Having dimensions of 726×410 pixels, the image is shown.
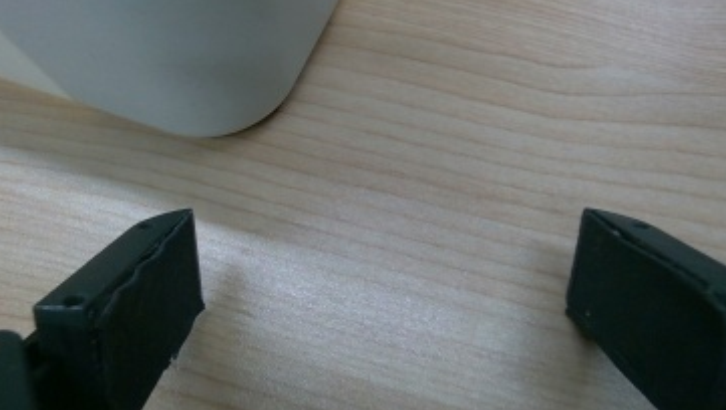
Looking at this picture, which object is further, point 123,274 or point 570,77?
point 570,77

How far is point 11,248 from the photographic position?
108 millimetres

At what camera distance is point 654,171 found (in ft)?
0.376

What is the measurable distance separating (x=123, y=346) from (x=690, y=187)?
0.427ft

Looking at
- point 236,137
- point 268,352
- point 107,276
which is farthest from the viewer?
point 236,137

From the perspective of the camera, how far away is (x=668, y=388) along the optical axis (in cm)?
6.6

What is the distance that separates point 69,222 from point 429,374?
0.320 feet

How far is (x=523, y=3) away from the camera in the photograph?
0.460 feet

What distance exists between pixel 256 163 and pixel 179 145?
0.076ft

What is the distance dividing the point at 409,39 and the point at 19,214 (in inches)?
4.74

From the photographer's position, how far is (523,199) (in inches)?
4.41

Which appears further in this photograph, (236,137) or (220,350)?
(236,137)

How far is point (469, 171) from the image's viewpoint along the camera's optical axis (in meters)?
0.115

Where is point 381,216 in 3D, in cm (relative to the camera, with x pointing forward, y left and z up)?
(11.1, -0.4, -0.3)

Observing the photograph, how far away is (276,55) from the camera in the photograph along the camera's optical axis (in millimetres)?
106

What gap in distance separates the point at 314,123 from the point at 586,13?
93 millimetres

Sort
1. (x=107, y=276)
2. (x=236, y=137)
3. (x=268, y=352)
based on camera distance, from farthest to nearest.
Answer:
(x=236, y=137) → (x=268, y=352) → (x=107, y=276)

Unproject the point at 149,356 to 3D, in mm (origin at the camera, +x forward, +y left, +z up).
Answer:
(67, 34, -24)

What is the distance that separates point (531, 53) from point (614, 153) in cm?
3.8

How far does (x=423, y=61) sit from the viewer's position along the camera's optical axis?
0.131 metres

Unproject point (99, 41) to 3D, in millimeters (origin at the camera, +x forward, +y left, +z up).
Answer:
(86, 53, 33)

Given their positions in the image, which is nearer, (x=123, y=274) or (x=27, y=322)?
(x=123, y=274)

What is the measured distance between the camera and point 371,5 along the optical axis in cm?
14.1
